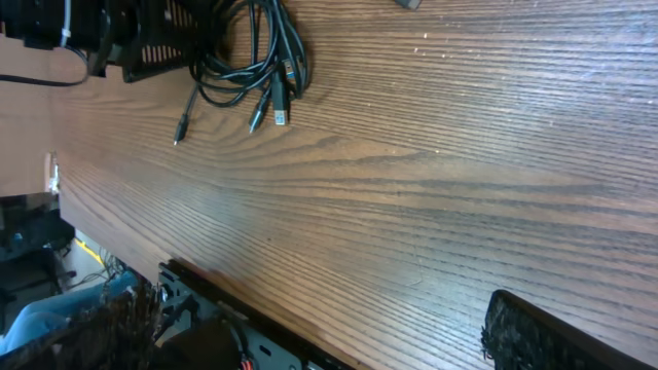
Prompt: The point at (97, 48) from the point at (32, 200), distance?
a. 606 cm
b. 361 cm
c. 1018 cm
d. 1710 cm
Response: b

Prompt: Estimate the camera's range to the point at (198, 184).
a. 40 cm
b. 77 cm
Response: a

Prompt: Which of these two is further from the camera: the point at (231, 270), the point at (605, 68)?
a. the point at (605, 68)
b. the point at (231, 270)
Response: b

